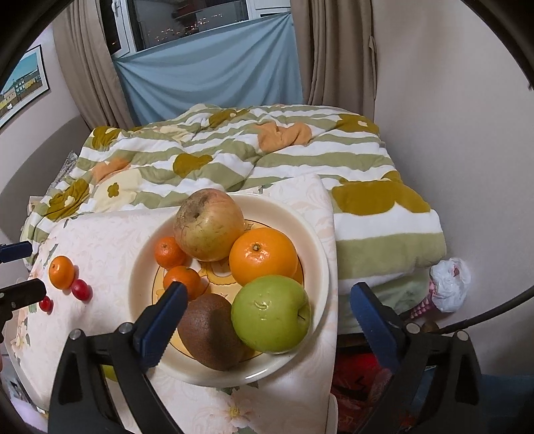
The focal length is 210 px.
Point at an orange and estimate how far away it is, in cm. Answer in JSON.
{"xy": [262, 252], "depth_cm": 15.7}
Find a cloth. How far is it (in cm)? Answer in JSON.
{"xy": [245, 63], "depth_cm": 100.9}
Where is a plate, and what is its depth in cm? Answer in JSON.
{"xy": [260, 210], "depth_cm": 22.8}
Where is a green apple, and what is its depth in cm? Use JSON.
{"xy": [271, 315], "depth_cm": 11.1}
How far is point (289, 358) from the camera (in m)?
0.121
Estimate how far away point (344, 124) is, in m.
0.767
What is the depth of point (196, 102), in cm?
121.5
